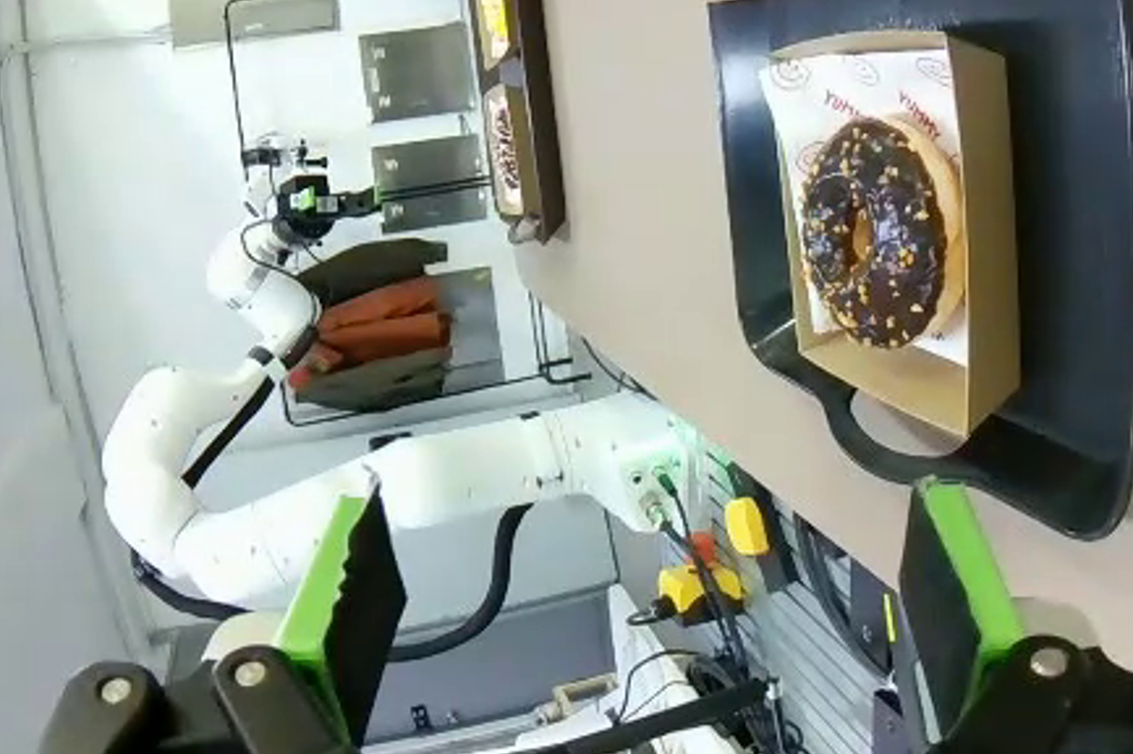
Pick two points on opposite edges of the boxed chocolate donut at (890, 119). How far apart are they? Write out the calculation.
Actual size ≈ 15.0 cm
Edge pixels: (880, 31), (907, 413)
Size in the image = sqrt((907 - 880)^2 + (413 - 31)^2) = 383 px
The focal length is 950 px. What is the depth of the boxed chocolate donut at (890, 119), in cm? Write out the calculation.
Depth = focal length * actual size / size in the image = 950 * 15.0 / 383 = 37.2 cm
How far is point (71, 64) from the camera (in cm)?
396.8
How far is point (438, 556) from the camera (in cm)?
441.2
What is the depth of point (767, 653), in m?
1.010
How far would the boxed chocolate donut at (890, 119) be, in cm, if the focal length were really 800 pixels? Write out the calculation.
Depth = focal length * actual size / size in the image = 800 * 15.0 / 383 = 31.3 cm
